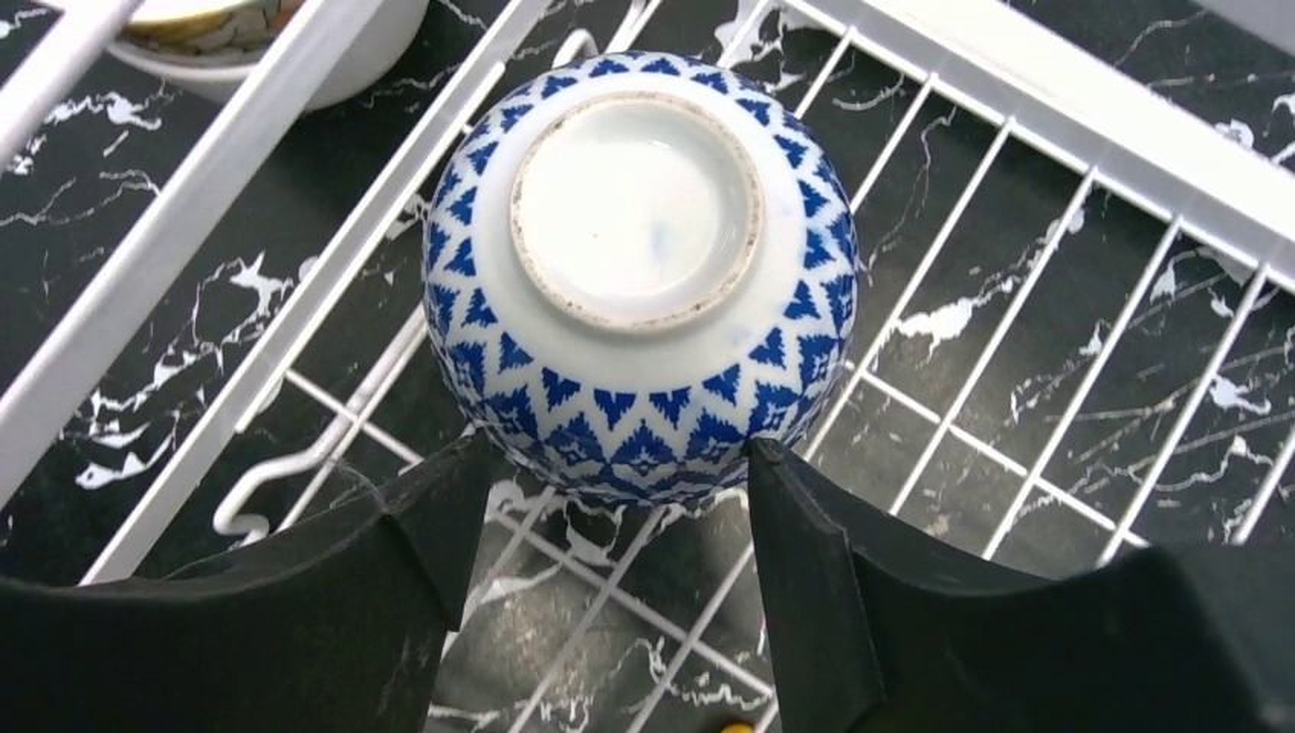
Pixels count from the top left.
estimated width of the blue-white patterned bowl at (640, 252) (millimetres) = 92
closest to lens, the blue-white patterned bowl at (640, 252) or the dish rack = blue-white patterned bowl
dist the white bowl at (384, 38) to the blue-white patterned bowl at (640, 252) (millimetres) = 126
